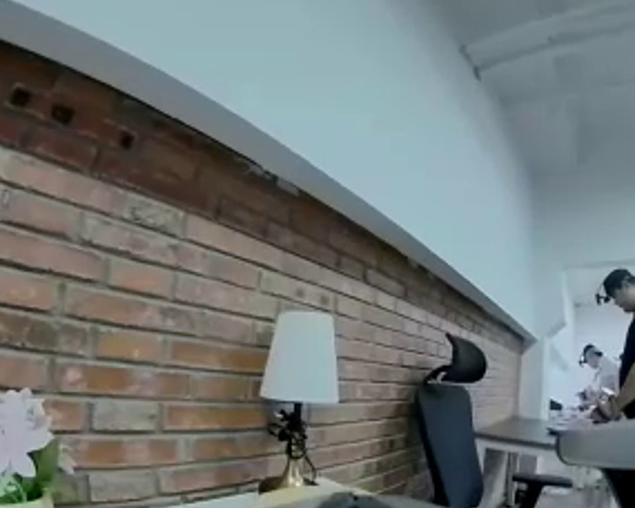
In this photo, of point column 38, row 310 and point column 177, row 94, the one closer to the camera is point column 38, row 310.
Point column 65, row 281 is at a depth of 46.8 cm.
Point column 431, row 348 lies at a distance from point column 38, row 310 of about 124.5 cm.
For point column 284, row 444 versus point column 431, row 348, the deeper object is point column 431, row 348.
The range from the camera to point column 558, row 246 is 260.8 cm.
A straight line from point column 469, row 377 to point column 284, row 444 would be 77.7 cm long.
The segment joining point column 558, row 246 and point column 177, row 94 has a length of 312.4 cm.
